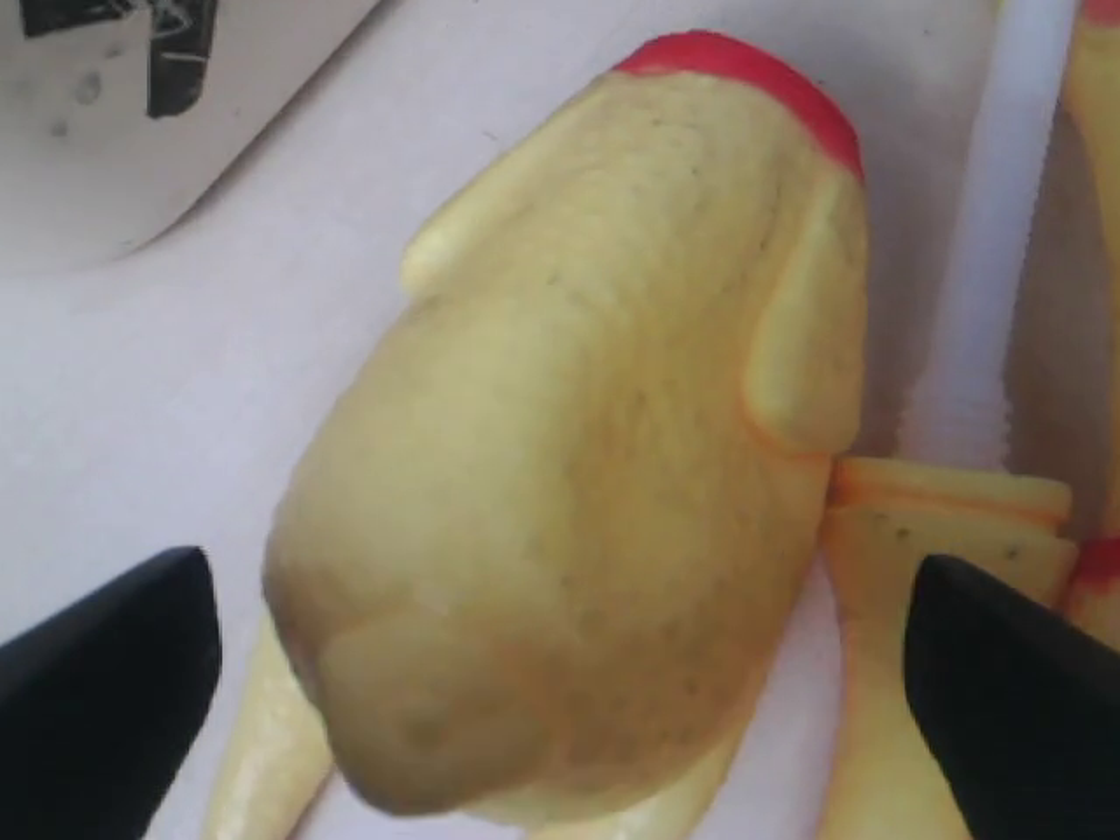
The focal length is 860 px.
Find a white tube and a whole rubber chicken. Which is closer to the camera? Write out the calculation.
White tube: pixel (954, 415), depth ≈ 14.8 cm
Whole rubber chicken: pixel (543, 543), depth ≈ 10.3 cm
Depths: 10.3 < 14.8
Closer: whole rubber chicken
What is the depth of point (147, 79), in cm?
15.2
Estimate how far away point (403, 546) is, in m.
0.101
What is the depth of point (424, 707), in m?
0.096
